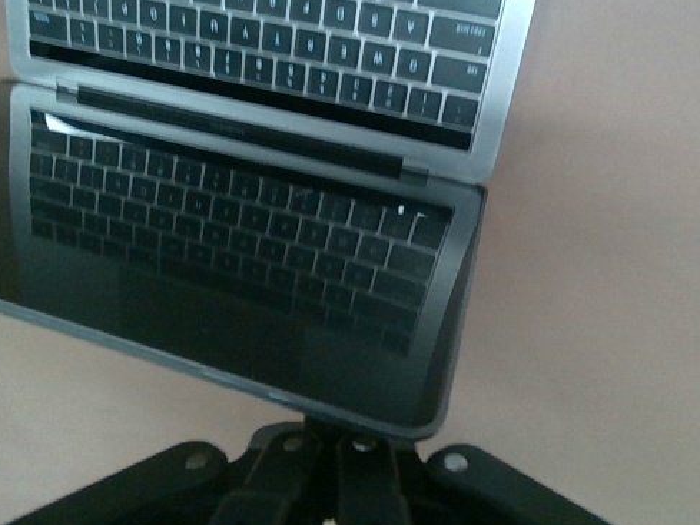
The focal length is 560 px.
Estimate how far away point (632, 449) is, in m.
0.341
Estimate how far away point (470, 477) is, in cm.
10.4
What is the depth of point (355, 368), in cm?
13.7
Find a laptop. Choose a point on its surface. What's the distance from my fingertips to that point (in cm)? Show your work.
Where the fingertips would meet: pixel (346, 404), depth ≈ 16.4 cm
Laptop: pixel (266, 49), depth ≈ 29.9 cm
Ahead = object depth - fingertip depth = 29.9 - 16.4 = 13.5 cm
Right of the fingertips ≈ -5.2 cm
Down from the fingertips ≈ -14.3 cm
Straight-line distance = √(ahead² + right² + down²) = √(13.5² + (-5.2)² + (-14.3)²) = 20.3 cm
